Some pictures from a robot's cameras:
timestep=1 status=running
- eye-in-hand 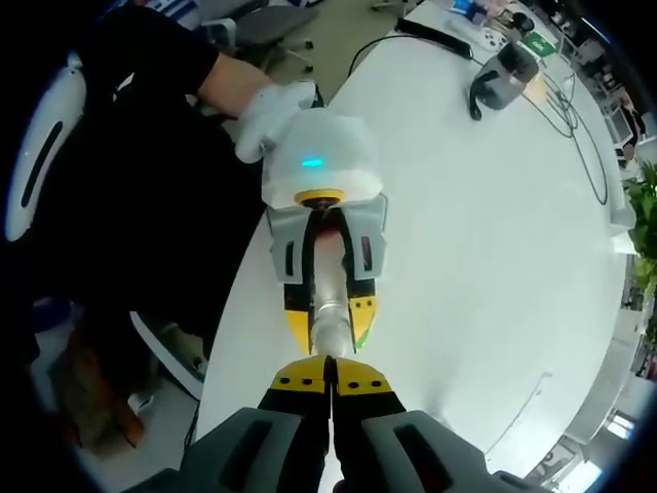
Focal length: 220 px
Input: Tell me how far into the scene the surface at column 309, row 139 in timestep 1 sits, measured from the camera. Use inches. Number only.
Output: 4
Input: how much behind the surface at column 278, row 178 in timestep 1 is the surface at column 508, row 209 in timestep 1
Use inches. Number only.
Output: 6
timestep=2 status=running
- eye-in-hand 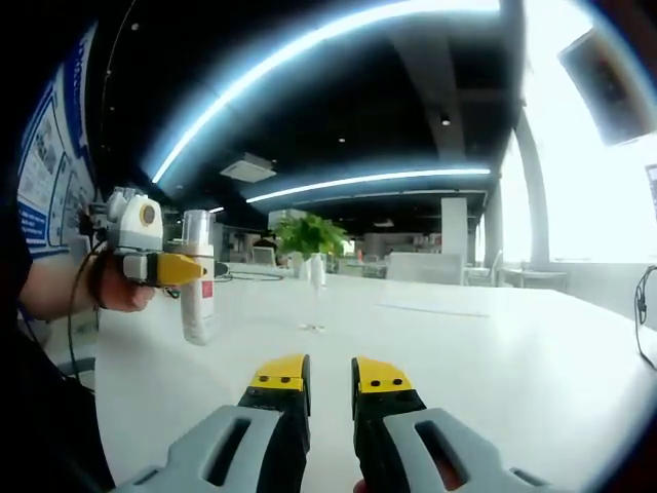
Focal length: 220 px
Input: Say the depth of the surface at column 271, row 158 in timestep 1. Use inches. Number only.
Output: 4
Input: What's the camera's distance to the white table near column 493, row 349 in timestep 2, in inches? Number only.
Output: 9
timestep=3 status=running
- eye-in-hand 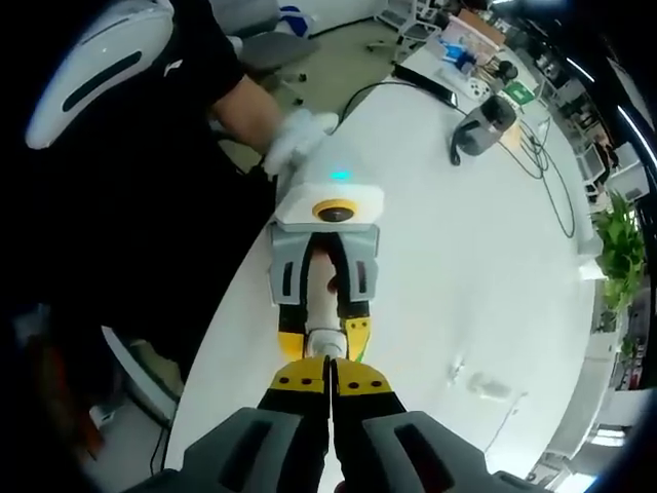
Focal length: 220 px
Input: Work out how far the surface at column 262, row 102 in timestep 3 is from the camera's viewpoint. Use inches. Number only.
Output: 10
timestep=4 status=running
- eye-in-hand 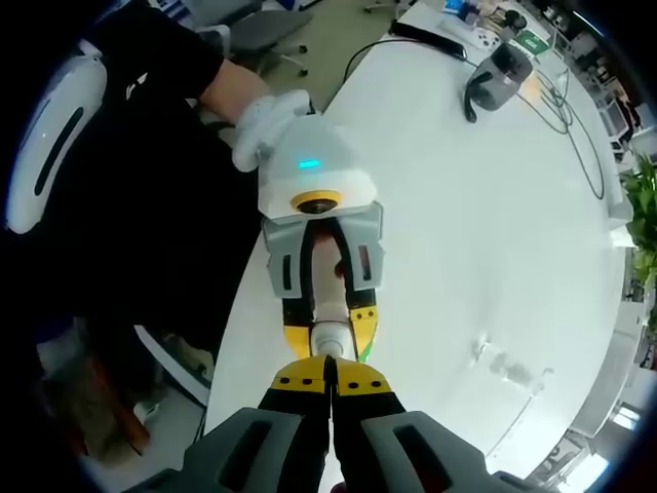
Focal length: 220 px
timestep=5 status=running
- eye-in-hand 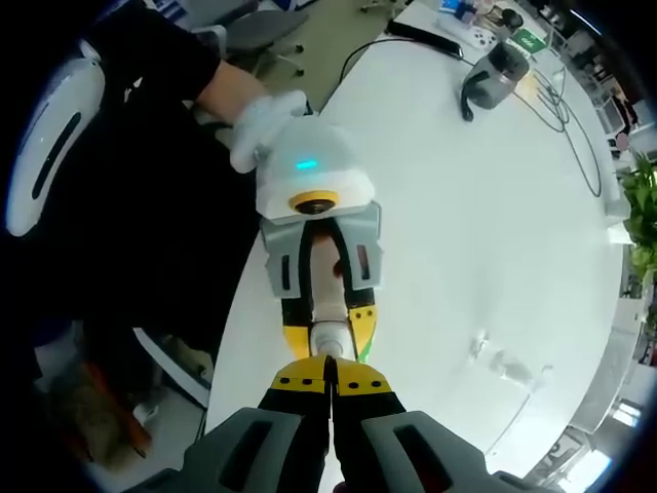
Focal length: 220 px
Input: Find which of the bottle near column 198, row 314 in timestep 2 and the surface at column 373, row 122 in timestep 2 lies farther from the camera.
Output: surface at column 373, row 122 in timestep 2
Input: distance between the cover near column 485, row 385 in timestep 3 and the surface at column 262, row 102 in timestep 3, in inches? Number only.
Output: 19
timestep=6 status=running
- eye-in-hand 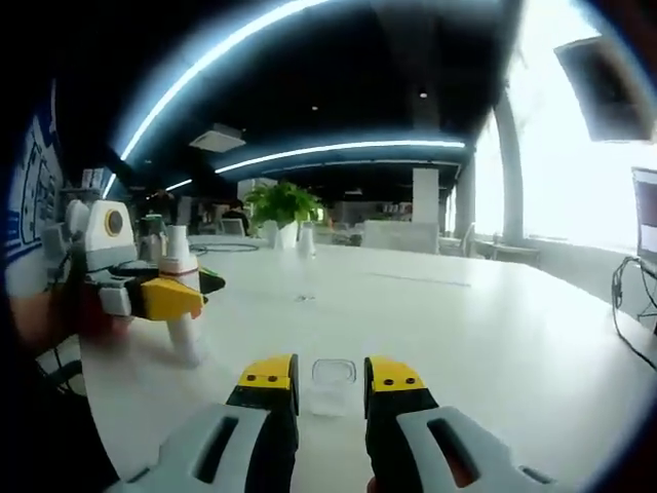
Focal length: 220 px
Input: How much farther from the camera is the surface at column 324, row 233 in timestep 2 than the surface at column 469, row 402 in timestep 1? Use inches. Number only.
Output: 30
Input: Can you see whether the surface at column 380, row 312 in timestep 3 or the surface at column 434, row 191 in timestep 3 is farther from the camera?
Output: surface at column 434, row 191 in timestep 3
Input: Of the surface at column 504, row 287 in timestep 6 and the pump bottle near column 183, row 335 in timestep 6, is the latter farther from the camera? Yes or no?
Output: no
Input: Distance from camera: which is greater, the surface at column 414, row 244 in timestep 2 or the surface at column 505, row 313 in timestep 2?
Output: surface at column 414, row 244 in timestep 2
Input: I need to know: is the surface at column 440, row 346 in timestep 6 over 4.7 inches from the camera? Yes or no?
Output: yes
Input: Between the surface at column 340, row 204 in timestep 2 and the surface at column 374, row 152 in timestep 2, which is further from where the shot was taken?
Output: surface at column 340, row 204 in timestep 2
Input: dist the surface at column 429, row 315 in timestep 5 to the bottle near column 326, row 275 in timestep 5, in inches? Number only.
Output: 5
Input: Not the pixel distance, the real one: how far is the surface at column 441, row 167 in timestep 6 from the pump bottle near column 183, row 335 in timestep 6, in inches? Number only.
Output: 218
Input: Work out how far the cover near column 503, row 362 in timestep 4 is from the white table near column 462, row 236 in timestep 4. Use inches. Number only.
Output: 7
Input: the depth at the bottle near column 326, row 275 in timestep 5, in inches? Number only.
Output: 9
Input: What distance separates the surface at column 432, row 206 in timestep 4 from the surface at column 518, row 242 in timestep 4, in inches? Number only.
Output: 6
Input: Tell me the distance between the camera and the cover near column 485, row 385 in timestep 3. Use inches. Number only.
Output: 7
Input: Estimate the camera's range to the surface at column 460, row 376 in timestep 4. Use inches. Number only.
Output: 9
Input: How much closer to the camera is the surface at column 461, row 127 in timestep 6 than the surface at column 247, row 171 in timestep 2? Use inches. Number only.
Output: 36
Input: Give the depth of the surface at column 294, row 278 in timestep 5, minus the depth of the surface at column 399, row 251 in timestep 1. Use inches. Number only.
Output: -3
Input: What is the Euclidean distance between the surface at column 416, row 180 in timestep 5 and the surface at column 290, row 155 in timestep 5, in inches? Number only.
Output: 8
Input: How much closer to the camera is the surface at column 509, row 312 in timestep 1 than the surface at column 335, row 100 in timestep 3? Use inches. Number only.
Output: 41
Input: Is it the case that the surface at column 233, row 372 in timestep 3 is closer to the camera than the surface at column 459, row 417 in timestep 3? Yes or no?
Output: yes
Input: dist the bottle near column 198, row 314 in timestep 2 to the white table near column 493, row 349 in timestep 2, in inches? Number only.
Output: 14
